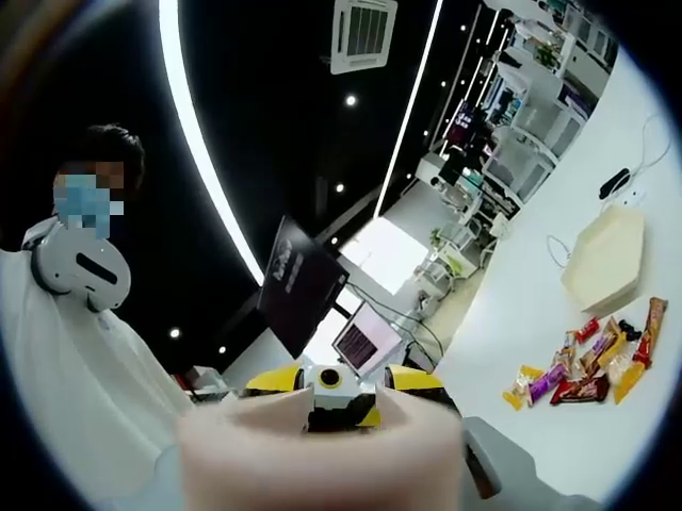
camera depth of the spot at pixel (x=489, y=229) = 128.7 in
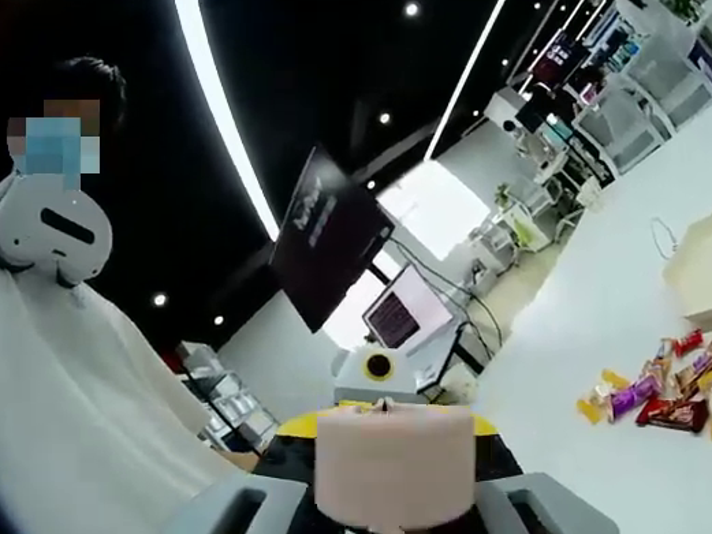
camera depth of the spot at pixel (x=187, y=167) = 87.4 in
